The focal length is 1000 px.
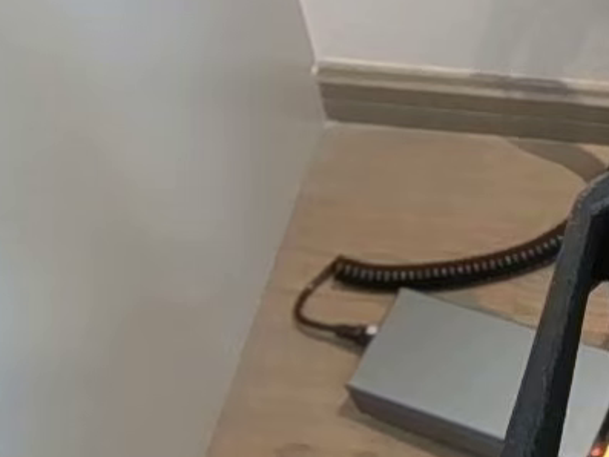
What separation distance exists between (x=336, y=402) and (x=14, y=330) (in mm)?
307

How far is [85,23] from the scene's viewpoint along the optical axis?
0.606 metres

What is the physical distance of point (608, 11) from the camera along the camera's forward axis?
0.815 m

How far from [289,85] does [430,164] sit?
0.154 m

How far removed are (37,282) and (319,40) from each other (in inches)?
17.27

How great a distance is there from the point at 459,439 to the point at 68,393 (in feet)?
0.917

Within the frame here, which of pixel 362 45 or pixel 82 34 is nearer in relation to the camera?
pixel 82 34

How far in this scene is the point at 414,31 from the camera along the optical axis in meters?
0.899

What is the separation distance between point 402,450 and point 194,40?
33.8cm

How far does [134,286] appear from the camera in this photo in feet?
2.243

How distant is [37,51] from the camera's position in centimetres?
56.8

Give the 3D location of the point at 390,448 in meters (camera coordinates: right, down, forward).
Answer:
(0.068, 0.170, 0.777)

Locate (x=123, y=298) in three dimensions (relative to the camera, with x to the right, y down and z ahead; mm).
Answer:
(-107, 44, 673)

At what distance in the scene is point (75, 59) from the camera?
60.0 centimetres

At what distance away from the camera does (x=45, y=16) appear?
0.571 metres

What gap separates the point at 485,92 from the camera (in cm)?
92.2

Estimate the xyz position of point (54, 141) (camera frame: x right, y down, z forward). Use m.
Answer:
(-0.129, -0.047, 0.590)

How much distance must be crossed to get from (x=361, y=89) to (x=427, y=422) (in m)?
0.355

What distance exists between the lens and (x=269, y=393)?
2.724 feet
